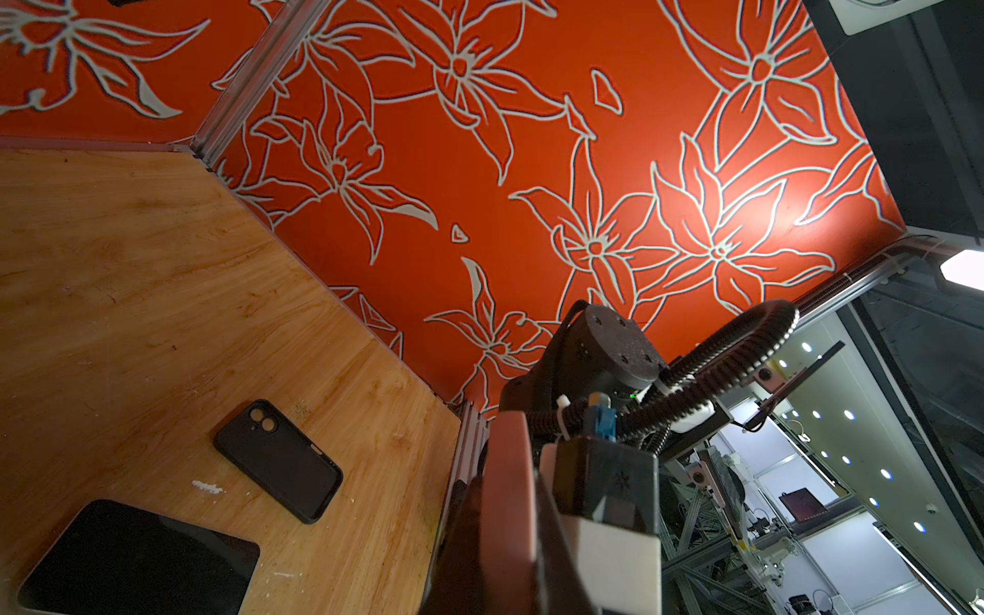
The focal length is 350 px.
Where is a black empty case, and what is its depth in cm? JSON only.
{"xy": [277, 460], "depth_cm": 42.1}
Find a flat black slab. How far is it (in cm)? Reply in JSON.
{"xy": [138, 559], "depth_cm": 28.8}
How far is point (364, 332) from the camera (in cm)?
69.9
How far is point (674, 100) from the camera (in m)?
0.613
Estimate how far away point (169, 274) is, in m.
0.457
